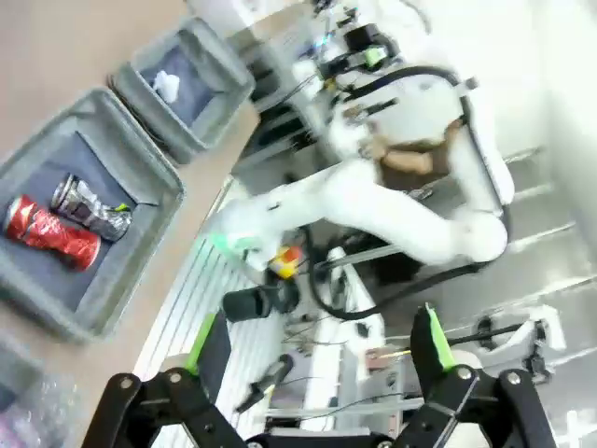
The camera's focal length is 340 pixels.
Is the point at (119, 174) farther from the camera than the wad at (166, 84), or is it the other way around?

wad at (166, 84)

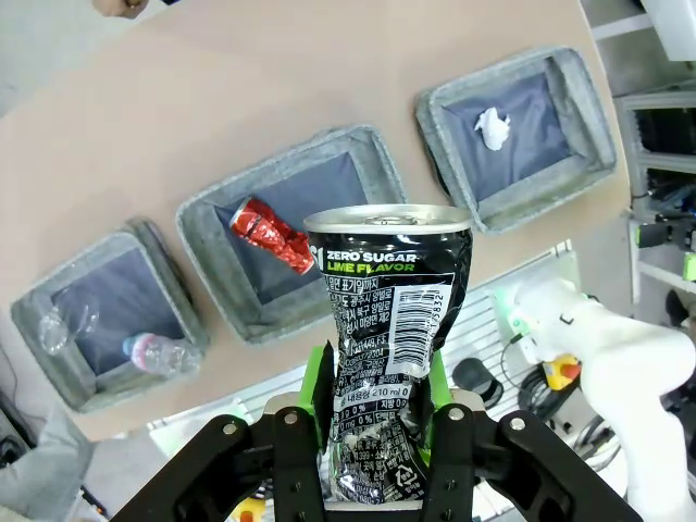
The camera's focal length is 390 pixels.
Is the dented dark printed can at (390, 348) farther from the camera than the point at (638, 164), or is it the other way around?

point at (638, 164)

